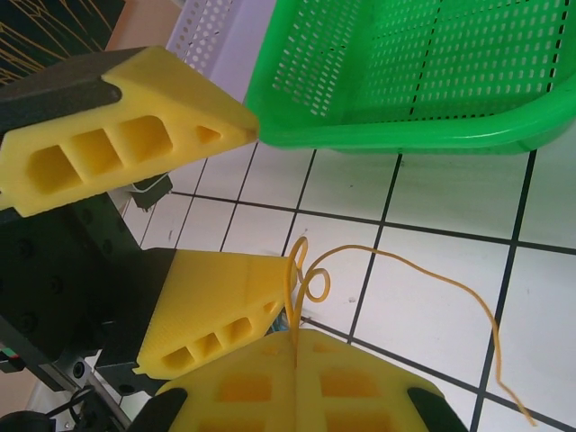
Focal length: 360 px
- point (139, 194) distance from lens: 18.0 cm
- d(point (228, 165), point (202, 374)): 42.9 cm
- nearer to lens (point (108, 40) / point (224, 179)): Point (224, 179)
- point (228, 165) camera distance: 47.9 cm
